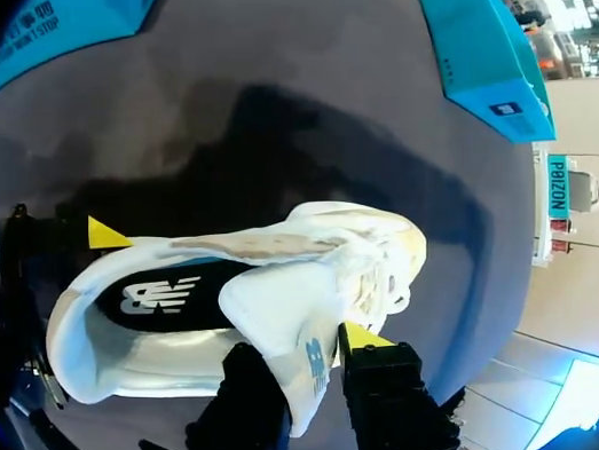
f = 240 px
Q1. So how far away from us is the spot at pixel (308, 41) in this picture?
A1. 19.9 centimetres.

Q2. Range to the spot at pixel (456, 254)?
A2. 31.5 centimetres.

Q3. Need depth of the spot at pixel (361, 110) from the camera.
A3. 22.8 centimetres.

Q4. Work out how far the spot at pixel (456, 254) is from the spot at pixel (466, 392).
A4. 255.3 centimetres.

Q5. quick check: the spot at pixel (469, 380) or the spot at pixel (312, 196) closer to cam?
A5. The spot at pixel (312, 196).

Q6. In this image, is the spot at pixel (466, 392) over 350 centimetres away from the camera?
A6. No.

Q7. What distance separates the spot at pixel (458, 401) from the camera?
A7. 146.4 centimetres.

